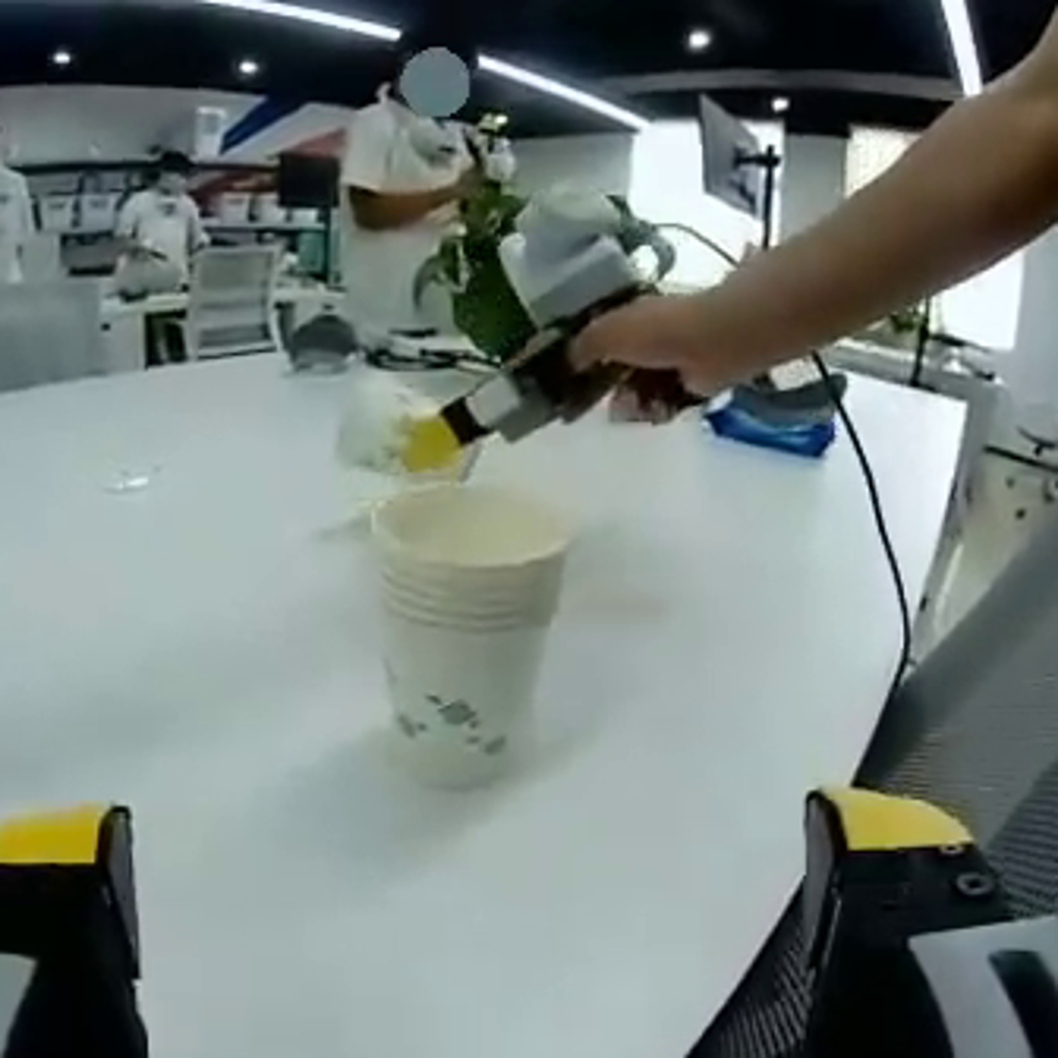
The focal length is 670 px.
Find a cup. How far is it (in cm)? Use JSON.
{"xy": [445, 637], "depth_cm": 22.2}
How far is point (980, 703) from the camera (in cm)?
25.6
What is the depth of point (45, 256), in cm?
238.7
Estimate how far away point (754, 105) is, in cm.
464.2
